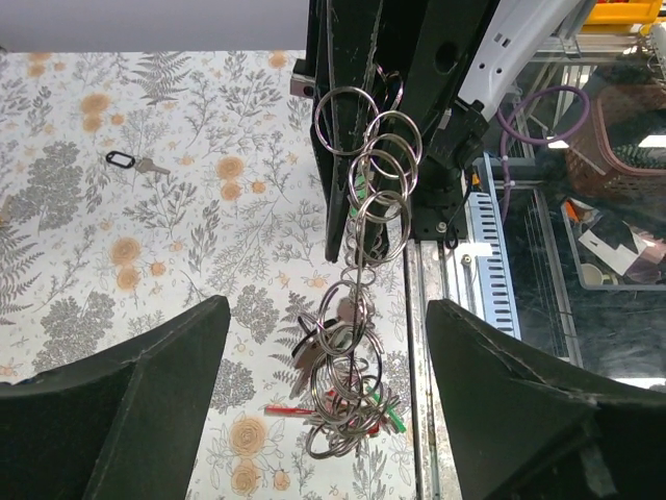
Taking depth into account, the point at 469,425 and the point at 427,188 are 46.9 cm apart.
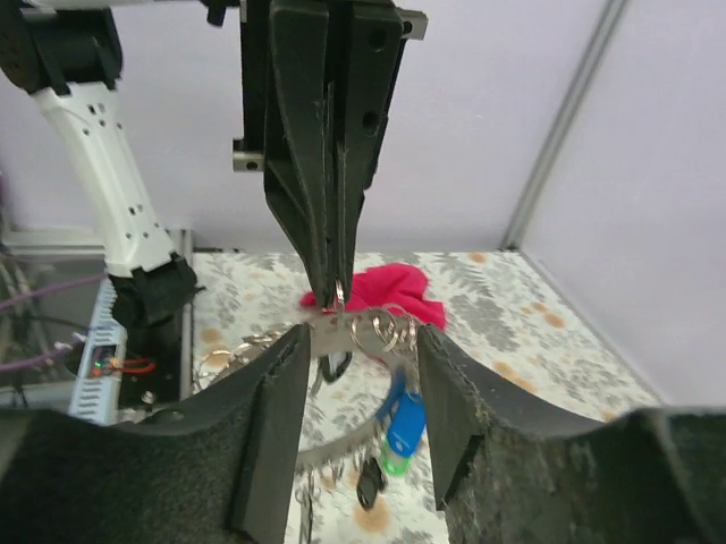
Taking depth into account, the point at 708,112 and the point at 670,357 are 38.7 cm apart.
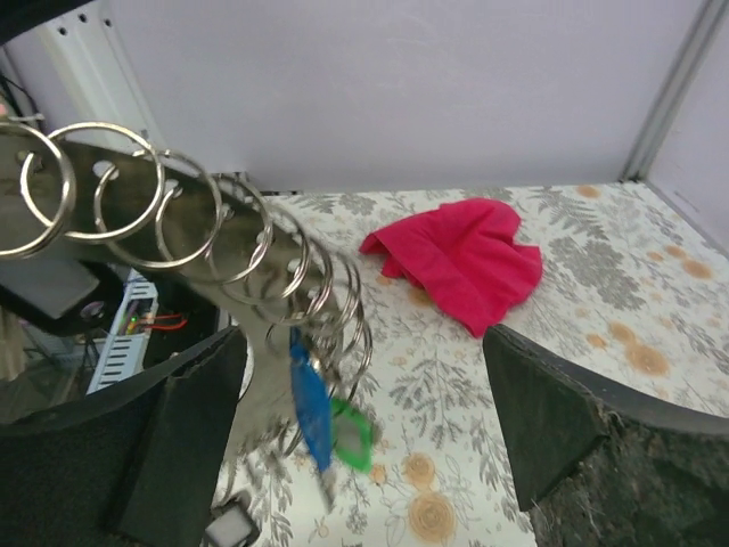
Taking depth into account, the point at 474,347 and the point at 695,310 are 30.7 cm apart.
